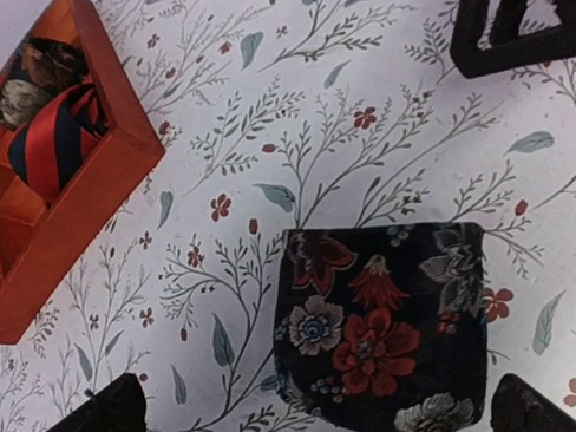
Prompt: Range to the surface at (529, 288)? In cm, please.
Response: 16.2

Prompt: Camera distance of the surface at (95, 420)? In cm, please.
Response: 7.4

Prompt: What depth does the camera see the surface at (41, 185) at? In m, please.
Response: 0.252

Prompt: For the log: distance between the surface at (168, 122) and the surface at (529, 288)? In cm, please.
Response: 26.8

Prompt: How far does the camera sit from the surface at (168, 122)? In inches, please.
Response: 11.7

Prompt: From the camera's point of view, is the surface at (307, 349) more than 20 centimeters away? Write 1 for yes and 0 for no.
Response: 0

